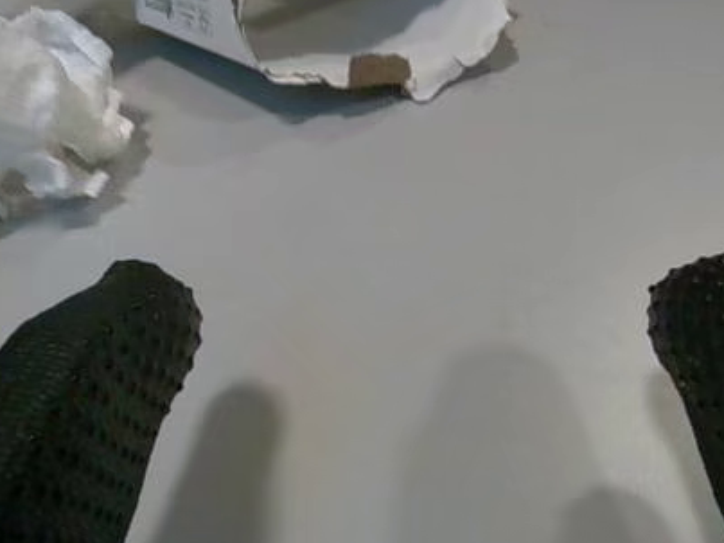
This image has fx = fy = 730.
What's the depth of the spot at pixel column 466, row 119 in this frame (millimetres)?

Its depth is about 195 mm.

How much distance lies between the spot at pixel column 67, row 515 and the spot at pixel column 281, row 376, point to point (millimetres)?

66 mm or so.

Checking: how far is the spot at pixel column 194, row 85 from my camera right now (millimetres)?

Its depth is about 219 mm.

